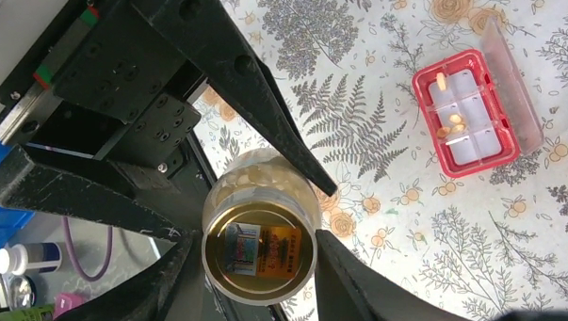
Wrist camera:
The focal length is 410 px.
How far off is the pink box at (444, 65) from whoever took this picture? Report lengths in m. Just the number. 0.413
What's the range from the camera to pixel (244, 95)? Report lengths in m. Just the number. 0.161
Give me the range from the camera to pixel (411, 220). Report lengths in m. Just the number. 0.424
